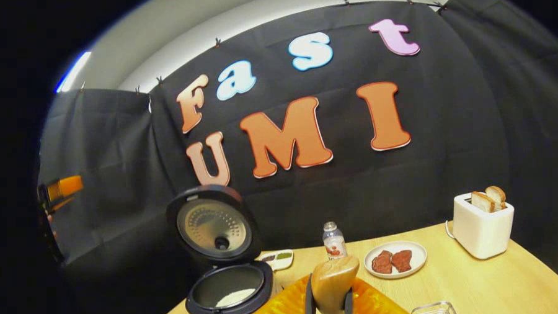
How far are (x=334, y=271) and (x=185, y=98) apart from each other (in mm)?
1209

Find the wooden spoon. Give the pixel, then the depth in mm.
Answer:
[333,286], 90 mm

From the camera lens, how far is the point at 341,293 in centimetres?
8.8

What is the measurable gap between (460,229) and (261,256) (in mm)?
780

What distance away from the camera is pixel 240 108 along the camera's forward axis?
884 millimetres

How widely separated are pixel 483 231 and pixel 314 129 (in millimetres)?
684

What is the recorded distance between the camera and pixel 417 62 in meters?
0.59

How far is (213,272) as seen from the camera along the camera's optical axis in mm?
433

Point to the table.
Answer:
(504,298)

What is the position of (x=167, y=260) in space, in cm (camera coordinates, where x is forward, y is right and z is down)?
(82.8, -65.9, 57.9)

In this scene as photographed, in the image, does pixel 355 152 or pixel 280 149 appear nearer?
pixel 355 152

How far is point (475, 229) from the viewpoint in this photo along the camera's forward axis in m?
0.28

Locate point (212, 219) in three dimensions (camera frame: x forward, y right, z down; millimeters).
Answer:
(458, -171, 165)

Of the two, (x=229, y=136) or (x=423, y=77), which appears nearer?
(x=423, y=77)

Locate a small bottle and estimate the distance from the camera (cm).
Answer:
(333, 241), 50.4 cm

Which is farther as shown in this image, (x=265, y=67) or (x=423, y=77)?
(x=265, y=67)

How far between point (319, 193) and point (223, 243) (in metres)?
0.44

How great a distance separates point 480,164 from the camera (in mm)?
492

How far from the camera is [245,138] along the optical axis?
877 mm

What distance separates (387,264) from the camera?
43.0 cm
